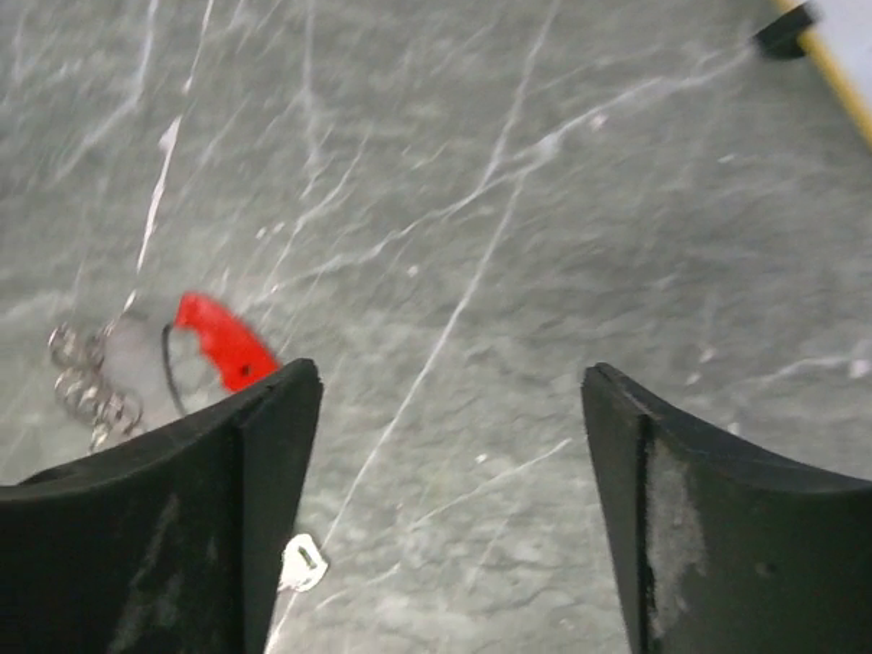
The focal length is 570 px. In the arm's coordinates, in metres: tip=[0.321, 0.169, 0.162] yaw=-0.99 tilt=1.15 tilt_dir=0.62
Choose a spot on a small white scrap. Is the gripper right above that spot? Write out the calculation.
Small white scrap: at (301, 560)
Going straight down, the gripper lands at: (491, 411)
Offset right in the image: about -0.096 m
Offset up in the image: about -0.073 m
Image right, in the arm's axes = (cos(yaw), sin(yaw)) = (cos(-0.99), sin(-0.99)) = (0.549, -0.836)
Image up, in the arm's axes = (-sin(yaw), cos(yaw)) = (0.836, 0.549)
Move = offset right * image right + offset up * image up = -0.096 * (0.549, -0.836) + (-0.073) * (0.836, 0.549) = (-0.114, 0.040) m
New position = tip + move = (0.321, 0.169) + (-0.114, 0.040) = (0.207, 0.209) m
Distance to move = sqrt((-0.114)^2 + 0.040^2) = 0.121 m
Lined up (within 0.02 m)? 0.121 >= 0.02, so no
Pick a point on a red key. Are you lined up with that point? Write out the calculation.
Red key: at (224, 344)
Going straight down, the gripper lands at: (491, 411)
Offset right in the image: about -0.146 m
Offset up in the image: about 0.037 m
Image right, in the arm's axes = (cos(yaw), sin(yaw)) = (cos(-0.99), sin(-0.99)) = (0.549, -0.836)
Image up, in the arm's axes = (-sin(yaw), cos(yaw)) = (0.836, 0.549)
Move = offset right * image right + offset up * image up = -0.146 * (0.549, -0.836) + 0.037 * (0.836, 0.549) = (-0.049, 0.142) m
New position = tip + move = (0.321, 0.169) + (-0.049, 0.142) = (0.272, 0.311) m
Distance to move = sqrt((-0.049)^2 + 0.142^2) = 0.150 m
Lined up (within 0.02 m)? 0.150 >= 0.02, so no
